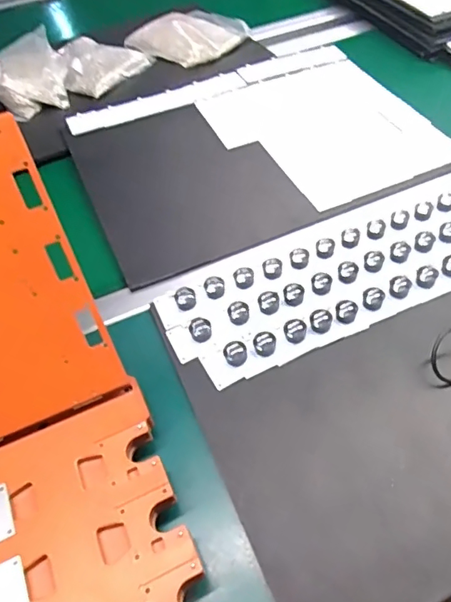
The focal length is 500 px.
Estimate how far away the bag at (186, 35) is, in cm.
89.0
